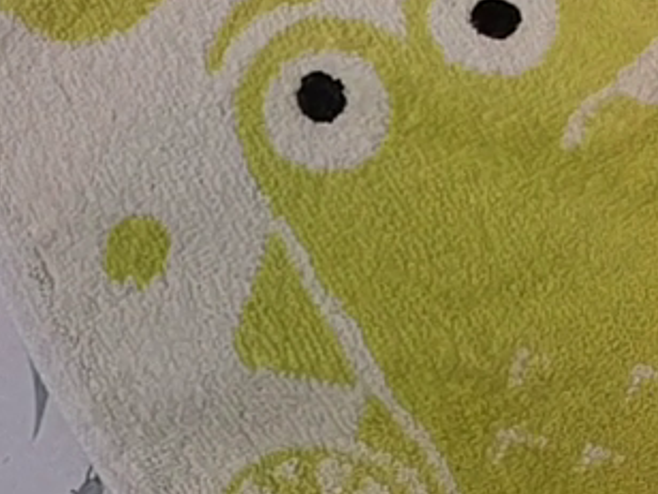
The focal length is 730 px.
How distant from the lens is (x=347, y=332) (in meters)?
0.129

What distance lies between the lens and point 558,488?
0.405 ft

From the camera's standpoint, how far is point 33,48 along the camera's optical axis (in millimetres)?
142

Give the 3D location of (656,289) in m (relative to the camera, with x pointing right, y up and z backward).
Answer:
(0.060, -0.007, -0.124)

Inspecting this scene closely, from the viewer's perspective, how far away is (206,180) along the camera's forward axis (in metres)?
0.136

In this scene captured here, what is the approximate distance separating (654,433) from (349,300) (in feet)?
0.203

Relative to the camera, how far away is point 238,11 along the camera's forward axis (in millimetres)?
138

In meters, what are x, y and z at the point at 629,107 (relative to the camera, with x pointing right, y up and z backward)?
(0.054, 0.026, -0.124)

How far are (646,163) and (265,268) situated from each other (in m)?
0.072

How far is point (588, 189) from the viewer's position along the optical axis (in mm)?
126

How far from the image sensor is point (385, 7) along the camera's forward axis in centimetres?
13.4

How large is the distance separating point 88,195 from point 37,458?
0.054 m

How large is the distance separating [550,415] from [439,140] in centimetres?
5.4

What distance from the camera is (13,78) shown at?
14.2cm

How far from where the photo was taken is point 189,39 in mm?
139

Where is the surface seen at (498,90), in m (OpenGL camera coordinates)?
(0.030, 0.029, -0.128)

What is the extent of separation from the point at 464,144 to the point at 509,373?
4.2 centimetres

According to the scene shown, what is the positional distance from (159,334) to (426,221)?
54mm
